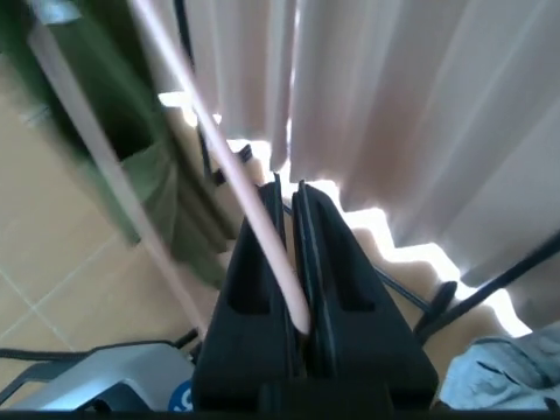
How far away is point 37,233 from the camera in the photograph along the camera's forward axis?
1102 mm

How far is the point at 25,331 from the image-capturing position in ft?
3.186

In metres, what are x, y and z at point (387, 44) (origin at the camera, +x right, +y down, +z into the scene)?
(0.196, -0.301, 0.698)

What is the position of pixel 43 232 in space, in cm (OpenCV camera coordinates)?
(-71.5, 6.9, 110.4)

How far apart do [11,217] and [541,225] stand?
142.3 centimetres

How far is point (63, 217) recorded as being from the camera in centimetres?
112.6

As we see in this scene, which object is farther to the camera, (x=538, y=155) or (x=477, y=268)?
(x=477, y=268)

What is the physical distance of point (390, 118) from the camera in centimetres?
80.7

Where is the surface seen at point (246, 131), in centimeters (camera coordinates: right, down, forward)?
(-9.7, -22.7, 109.4)

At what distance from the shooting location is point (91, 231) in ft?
3.624

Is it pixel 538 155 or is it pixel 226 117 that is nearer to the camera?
pixel 538 155

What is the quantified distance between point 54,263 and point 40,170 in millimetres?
347

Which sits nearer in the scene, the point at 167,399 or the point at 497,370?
the point at 497,370

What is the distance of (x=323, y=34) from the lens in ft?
2.314

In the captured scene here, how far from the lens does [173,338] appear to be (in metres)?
0.965

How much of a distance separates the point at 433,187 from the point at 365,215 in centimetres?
23.1

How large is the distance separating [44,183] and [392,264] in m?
1.106

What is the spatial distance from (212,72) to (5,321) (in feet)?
2.924

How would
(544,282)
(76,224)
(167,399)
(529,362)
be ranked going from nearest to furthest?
(529,362) → (167,399) → (544,282) → (76,224)

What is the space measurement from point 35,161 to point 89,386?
87.6cm

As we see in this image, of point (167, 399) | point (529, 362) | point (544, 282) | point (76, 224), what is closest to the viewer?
point (529, 362)

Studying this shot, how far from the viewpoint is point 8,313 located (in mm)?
994

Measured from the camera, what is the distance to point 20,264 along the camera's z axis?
1.059 m
